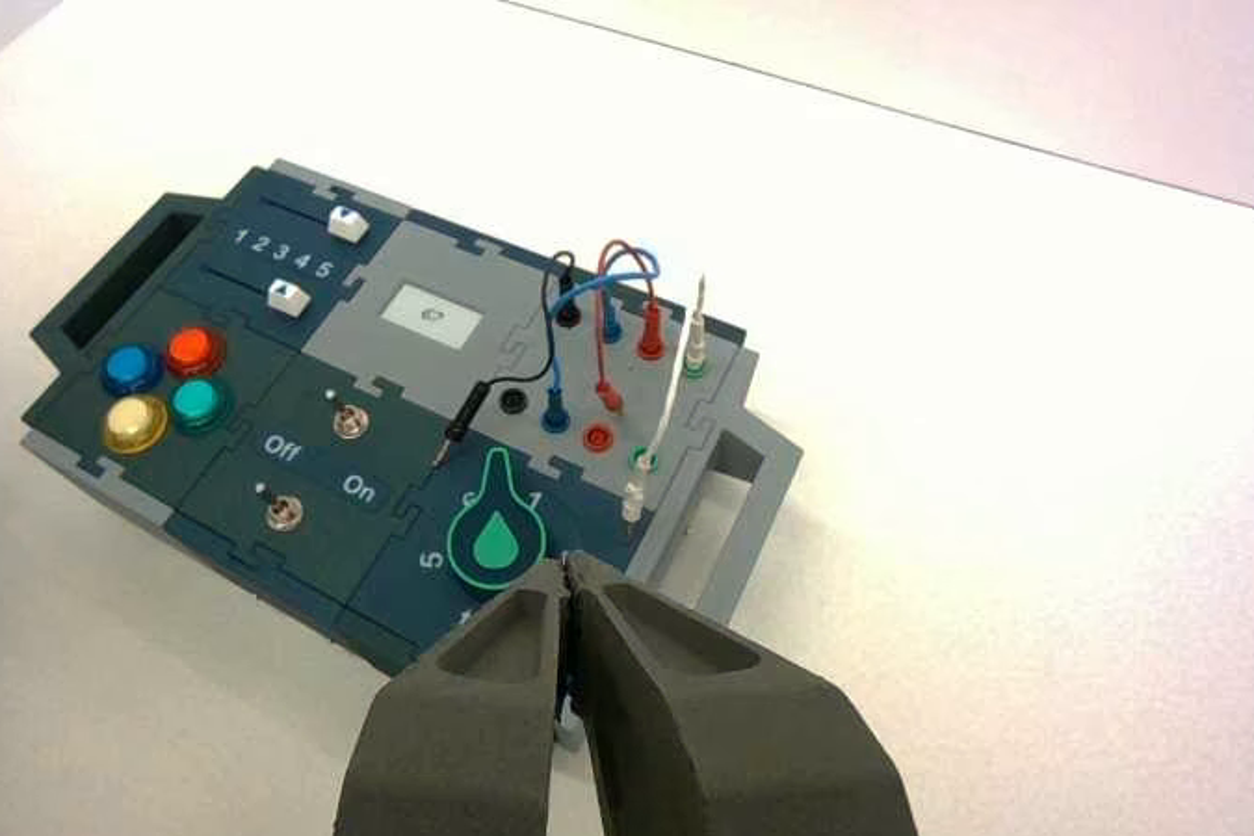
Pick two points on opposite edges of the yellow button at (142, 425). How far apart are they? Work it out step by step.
Real size ≈ 2.9 cm
Edge pixels: (104, 425), (166, 425)
Apparent size = 166 - 104 = 62 px
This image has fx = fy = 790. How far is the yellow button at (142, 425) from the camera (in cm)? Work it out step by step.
Distance from the camera = focal length · real size / apparent size = 790 · 2.9 / 62 = 37.0 cm
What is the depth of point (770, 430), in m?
0.361
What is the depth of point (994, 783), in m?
0.335
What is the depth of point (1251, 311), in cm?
43.4
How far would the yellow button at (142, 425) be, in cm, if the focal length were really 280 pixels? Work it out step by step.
Distance from the camera = focal length · real size / apparent size = 280 · 2.9 / 62 = 13.1 cm
